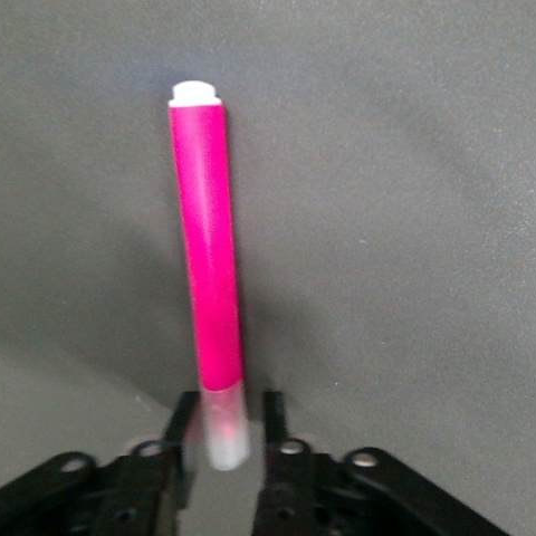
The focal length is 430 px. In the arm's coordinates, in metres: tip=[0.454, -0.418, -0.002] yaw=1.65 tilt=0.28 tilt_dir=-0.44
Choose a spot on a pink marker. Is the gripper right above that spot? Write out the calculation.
Pink marker: pixel (198, 128)
Spot straight below the gripper: (233, 436)
Offset right in the picture ≈ -0.003 m
Offset up in the picture ≈ 0.112 m
Picture right, in the arm's axes = (cos(yaw), sin(yaw)) = (cos(1.65), sin(1.65)) = (-0.079, 0.997)
Picture up, in the arm's axes = (-sin(yaw), cos(yaw)) = (-0.997, -0.079)
Move = offset right × picture right + offset up × picture up = -0.003 × (-0.079, 0.997) + 0.112 × (-0.997, -0.079) = (-0.111, -0.012) m
New position = tip + move = (0.454, -0.418) + (-0.111, -0.012) = (0.343, -0.430) m
Length of the move = √((-0.111)² + (-0.012)²) = 0.112 m
Lined up (within 0.02 m)? 0.112 ≥ 0.02, so no
